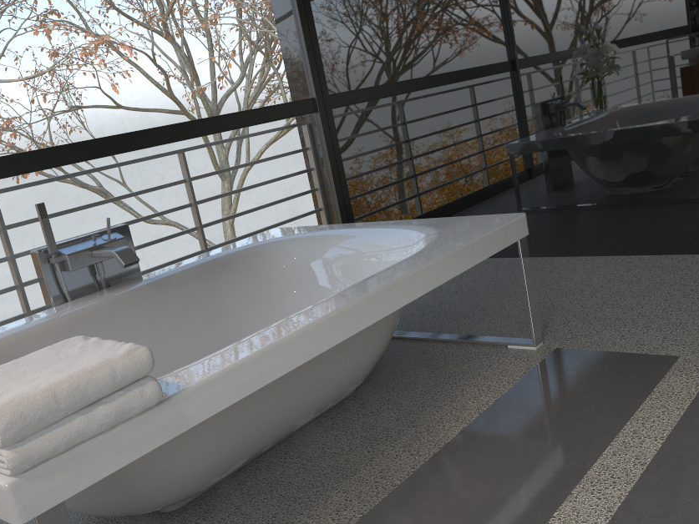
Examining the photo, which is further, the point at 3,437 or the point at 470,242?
the point at 470,242

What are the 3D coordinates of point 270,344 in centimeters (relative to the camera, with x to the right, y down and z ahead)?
(-19, 19, 174)

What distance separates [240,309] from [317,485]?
111 centimetres

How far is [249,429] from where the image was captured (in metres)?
2.06

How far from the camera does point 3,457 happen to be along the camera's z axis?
1279 millimetres

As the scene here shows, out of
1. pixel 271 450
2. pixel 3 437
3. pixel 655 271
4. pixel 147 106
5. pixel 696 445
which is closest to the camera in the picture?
pixel 3 437

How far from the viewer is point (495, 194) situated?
13.4 feet

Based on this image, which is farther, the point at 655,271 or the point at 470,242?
the point at 655,271

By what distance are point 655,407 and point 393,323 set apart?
85cm

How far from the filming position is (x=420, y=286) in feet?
7.15

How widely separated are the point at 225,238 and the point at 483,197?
596 inches

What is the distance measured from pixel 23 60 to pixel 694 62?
12.8 feet

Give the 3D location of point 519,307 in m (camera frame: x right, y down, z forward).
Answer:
(0.75, 0.20, 3.25)

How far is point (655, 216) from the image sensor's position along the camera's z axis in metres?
3.56

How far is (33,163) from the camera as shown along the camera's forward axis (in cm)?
326

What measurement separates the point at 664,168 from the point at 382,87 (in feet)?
5.44

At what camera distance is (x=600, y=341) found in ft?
8.81

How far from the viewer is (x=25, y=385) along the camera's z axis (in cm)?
136

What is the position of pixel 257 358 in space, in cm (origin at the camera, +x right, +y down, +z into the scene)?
(-21, 22, 170)

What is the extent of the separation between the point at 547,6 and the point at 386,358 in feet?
6.33

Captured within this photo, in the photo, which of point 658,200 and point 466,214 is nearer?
point 658,200

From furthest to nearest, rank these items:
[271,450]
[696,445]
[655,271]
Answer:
1. [655,271]
2. [271,450]
3. [696,445]

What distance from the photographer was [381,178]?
14.9 feet
